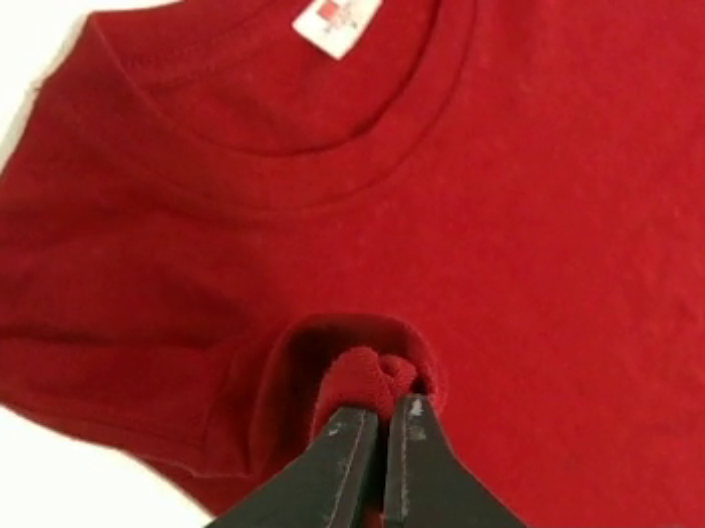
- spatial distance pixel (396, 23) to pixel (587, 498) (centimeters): 25
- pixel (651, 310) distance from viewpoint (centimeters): 39
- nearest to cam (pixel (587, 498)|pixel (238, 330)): pixel (238, 330)
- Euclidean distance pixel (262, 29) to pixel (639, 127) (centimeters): 20
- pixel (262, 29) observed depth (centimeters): 26
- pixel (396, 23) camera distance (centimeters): 29
